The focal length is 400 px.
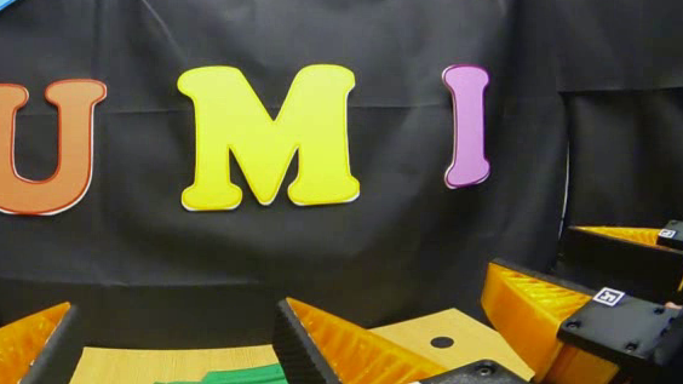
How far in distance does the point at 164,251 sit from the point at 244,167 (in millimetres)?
226

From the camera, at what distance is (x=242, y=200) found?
0.687m

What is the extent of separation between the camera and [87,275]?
584mm

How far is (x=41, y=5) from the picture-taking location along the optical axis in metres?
0.505

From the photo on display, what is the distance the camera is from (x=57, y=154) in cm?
55.4

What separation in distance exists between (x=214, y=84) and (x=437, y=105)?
48.1 cm

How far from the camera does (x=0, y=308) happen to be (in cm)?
51.2

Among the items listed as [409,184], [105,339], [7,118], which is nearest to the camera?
[7,118]

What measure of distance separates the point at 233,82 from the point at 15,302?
65.7 centimetres

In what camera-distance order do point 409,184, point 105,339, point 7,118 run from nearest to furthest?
point 7,118 < point 105,339 < point 409,184

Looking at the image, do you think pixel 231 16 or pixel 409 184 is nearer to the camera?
pixel 231 16

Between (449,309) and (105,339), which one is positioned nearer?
(105,339)

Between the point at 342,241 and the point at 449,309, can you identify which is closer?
the point at 342,241

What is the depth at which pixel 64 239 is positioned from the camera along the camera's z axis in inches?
22.20

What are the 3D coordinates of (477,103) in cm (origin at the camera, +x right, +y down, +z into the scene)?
(32.8, -20.7, 83.7)

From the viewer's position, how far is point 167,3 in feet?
1.991

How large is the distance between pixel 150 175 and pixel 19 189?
0.258 m

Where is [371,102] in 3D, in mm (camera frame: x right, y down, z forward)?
(68, -200, 775)

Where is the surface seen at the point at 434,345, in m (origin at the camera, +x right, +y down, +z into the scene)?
(0.219, 0.347, 0.730)

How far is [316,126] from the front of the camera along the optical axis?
28.56 inches

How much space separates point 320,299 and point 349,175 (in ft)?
0.937

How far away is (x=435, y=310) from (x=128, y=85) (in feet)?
2.819

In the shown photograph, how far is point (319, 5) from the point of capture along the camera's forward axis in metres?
0.740
